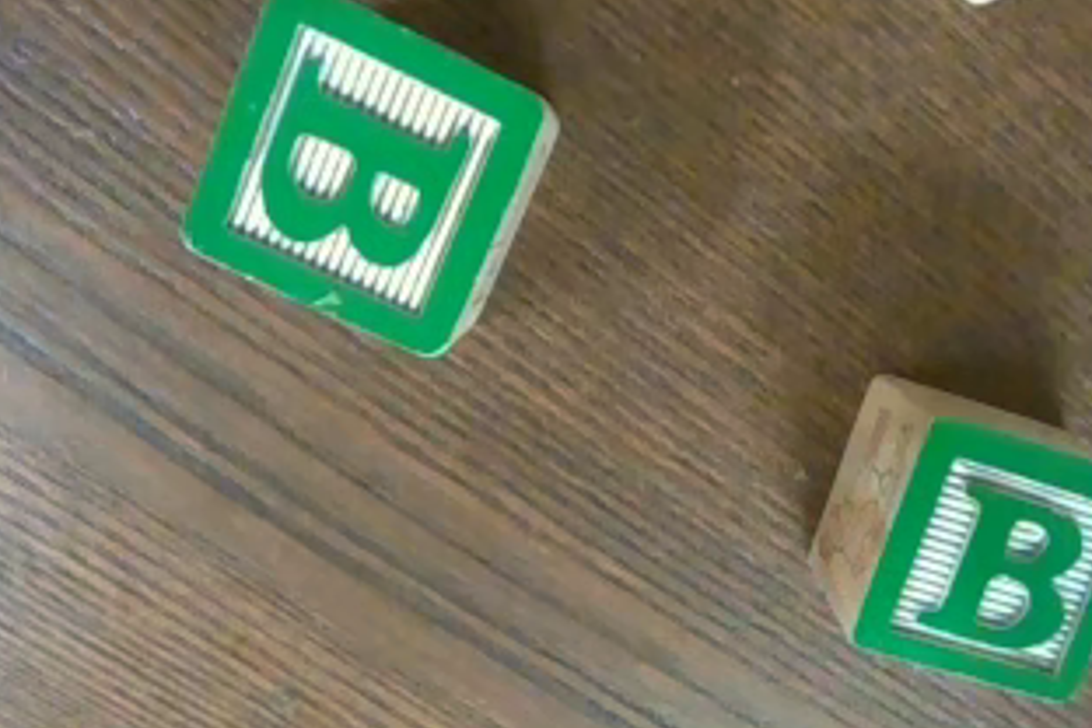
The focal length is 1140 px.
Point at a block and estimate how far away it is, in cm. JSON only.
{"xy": [383, 145], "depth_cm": 12.0}
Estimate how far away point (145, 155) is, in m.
0.145
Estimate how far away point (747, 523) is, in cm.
16.4
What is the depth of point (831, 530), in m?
0.157
